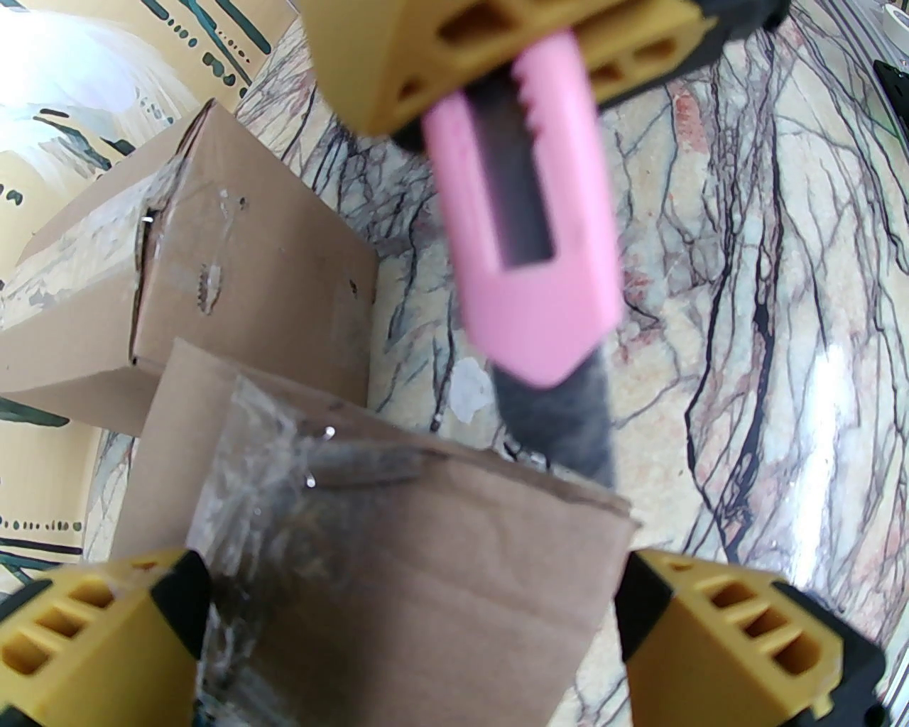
The pink cutter closer than 100 mm to the fingertips? Answer: yes
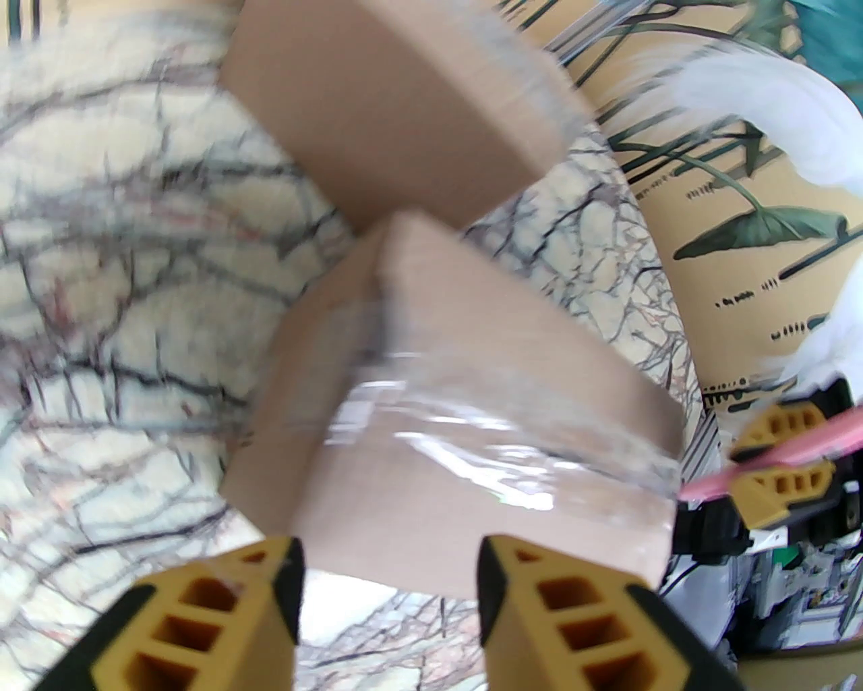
The box located at 402,104 closer than 94 mm to the fingertips? Answer: no
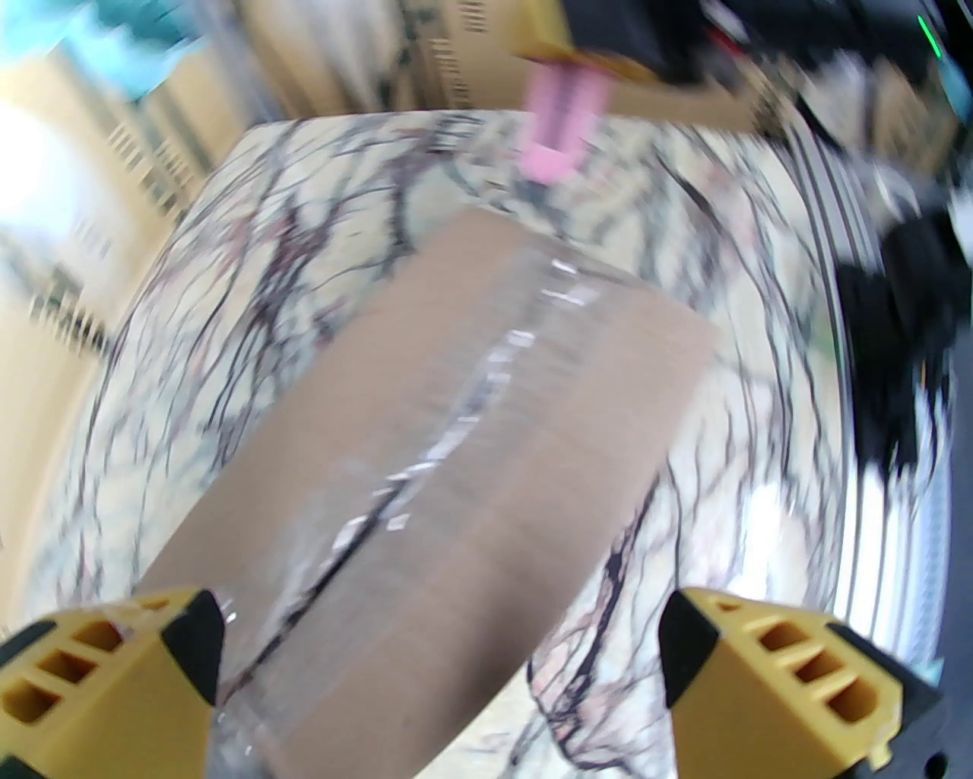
The pink blade closer than 330 mm to the fingertips? Answer: yes
